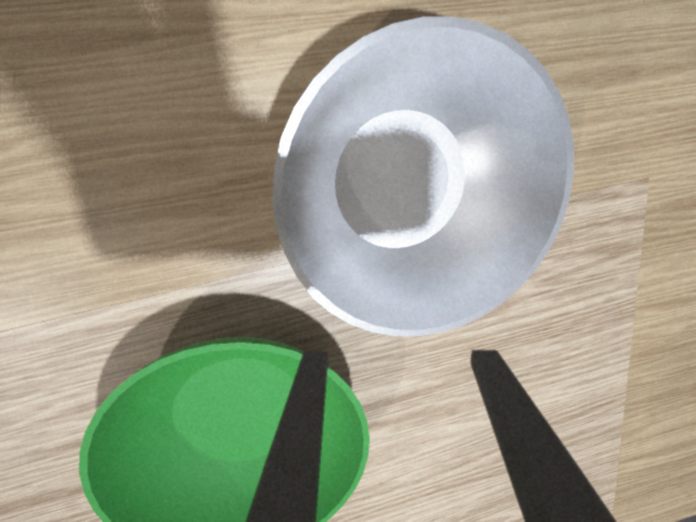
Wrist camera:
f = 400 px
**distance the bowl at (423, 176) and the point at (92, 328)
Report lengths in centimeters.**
About 16.6 centimeters

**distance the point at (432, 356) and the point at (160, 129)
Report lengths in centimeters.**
About 17.4 centimeters

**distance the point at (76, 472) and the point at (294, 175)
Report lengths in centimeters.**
About 19.2 centimeters

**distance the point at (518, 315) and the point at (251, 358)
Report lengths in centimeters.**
About 14.8 centimeters

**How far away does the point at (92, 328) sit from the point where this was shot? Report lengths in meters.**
About 0.179 meters

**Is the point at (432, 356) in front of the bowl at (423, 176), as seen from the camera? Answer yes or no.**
No

